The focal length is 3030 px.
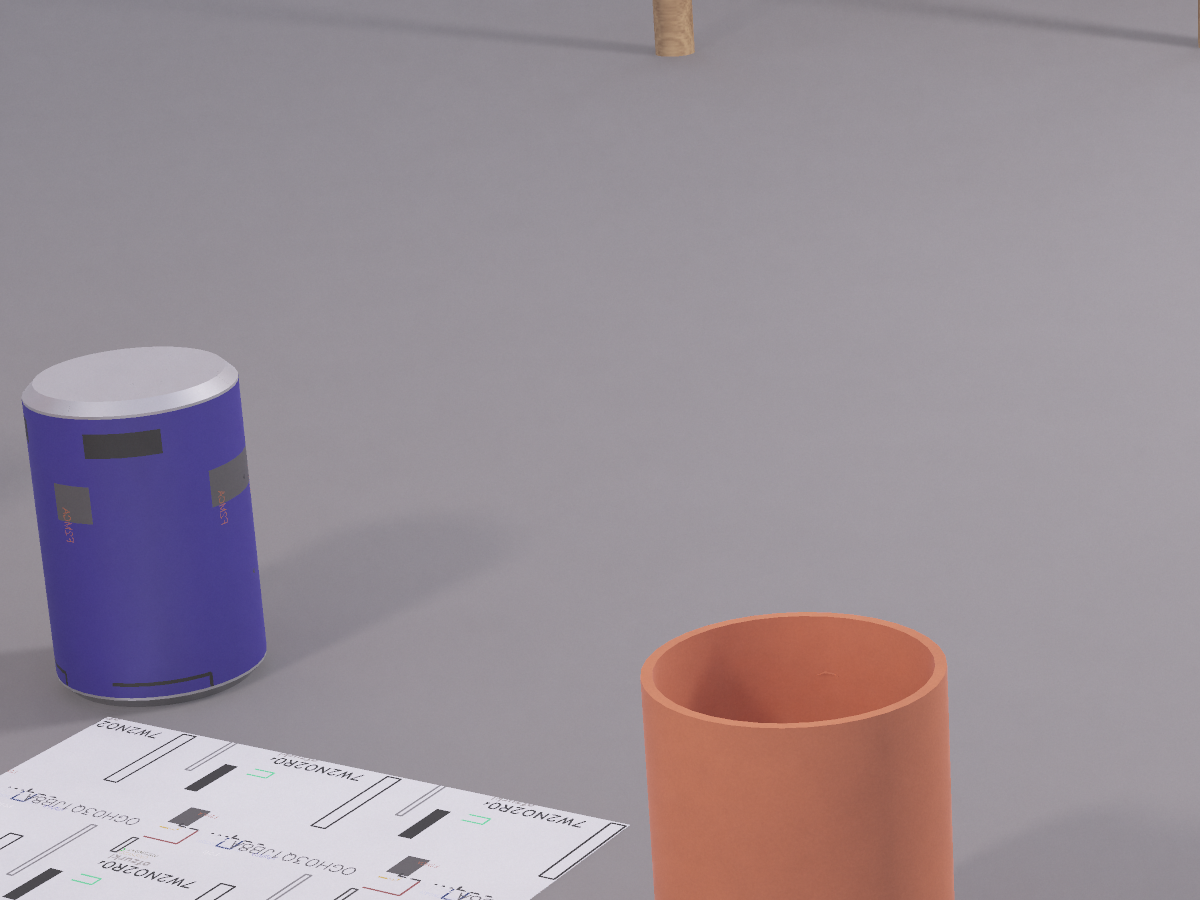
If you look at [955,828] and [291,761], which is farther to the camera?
[291,761]

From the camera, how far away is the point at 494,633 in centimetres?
108.7

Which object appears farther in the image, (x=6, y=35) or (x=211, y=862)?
(x=6, y=35)

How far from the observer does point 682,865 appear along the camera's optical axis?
75.8 cm

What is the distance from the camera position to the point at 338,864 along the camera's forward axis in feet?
2.991

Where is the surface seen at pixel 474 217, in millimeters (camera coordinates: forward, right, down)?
(1707, -71, -131)

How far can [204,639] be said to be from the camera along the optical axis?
1.037 meters

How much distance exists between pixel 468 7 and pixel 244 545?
140.4 centimetres

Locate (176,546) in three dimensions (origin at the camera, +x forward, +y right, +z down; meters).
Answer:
(1.023, -0.143, 0.033)

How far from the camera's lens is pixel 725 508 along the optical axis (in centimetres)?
120.2

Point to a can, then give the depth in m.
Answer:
(145, 525), 1.018 m

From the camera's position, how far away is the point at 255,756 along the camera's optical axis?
3.262 feet

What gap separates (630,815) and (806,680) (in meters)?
0.144

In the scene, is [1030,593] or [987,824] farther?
[1030,593]

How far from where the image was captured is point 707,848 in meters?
0.749

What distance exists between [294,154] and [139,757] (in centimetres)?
94.8

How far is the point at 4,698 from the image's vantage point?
1.058m

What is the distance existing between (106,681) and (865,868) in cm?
37.6
